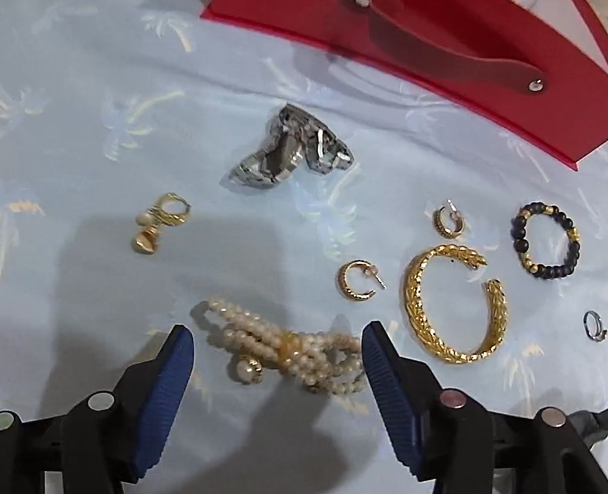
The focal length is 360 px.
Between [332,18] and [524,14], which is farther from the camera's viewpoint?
[332,18]

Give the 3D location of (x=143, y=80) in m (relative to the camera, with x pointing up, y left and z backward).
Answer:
(0.092, 0.088, -0.171)

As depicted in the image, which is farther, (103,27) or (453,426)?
(103,27)

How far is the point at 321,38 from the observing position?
0.211 metres

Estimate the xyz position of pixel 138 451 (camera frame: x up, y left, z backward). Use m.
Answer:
(-0.045, 0.035, -0.063)

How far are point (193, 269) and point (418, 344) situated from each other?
102 mm

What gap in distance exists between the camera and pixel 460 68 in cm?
17.3

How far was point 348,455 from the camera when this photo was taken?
0.127m

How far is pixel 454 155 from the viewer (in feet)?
0.671

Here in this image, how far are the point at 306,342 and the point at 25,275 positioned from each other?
0.122 m

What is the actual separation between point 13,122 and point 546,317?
0.324 metres

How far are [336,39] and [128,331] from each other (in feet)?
0.686

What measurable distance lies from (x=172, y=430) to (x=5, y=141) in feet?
0.545

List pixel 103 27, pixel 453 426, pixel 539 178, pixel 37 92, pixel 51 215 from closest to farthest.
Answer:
pixel 453 426
pixel 51 215
pixel 37 92
pixel 103 27
pixel 539 178

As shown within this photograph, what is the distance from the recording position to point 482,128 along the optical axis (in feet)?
0.741

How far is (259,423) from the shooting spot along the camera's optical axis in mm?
125

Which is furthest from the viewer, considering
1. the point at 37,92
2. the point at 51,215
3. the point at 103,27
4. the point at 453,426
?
the point at 103,27

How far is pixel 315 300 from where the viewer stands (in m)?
0.148

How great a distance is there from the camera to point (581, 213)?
0.745 feet

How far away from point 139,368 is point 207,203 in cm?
8.4

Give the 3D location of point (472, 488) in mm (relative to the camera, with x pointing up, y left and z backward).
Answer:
(-45, -32, -51)

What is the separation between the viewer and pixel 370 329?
116mm
